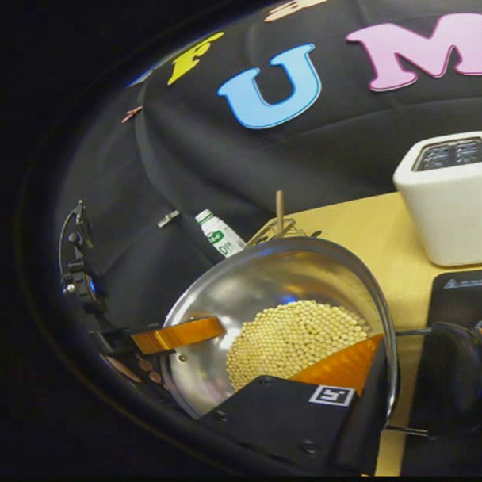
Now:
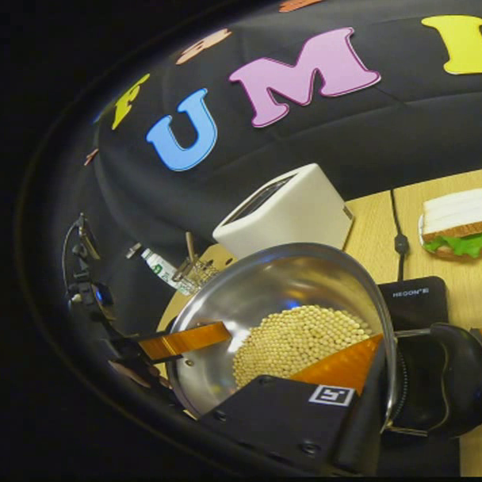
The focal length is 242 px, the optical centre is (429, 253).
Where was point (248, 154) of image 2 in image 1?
[353, 118]
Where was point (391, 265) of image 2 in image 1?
out of view
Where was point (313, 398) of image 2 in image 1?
on the gripper
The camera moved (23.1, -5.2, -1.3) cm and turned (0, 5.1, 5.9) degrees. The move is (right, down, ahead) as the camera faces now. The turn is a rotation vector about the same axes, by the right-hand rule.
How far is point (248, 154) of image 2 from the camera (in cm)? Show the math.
Same point in image 1: (353, 118)
Lens distortion: too large to triangulate
Depth by eye ≈ 44.4 cm
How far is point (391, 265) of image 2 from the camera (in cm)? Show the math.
Same point in image 1: out of view, so can't triangulate
Depth by eye ≈ 29.3 cm
